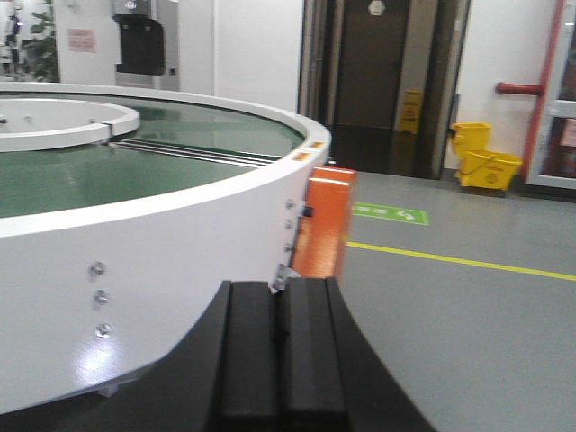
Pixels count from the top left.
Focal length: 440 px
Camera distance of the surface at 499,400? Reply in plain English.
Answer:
From the viewpoint of this photo, the surface at 499,400 is 4.7 ft away.
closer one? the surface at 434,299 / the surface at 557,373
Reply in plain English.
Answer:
Measured from the camera, the closer of the surface at 434,299 and the surface at 557,373 is the surface at 557,373.
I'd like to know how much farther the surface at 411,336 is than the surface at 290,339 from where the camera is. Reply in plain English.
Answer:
From the camera, the surface at 411,336 is more distant than the surface at 290,339 by 5.4 ft.
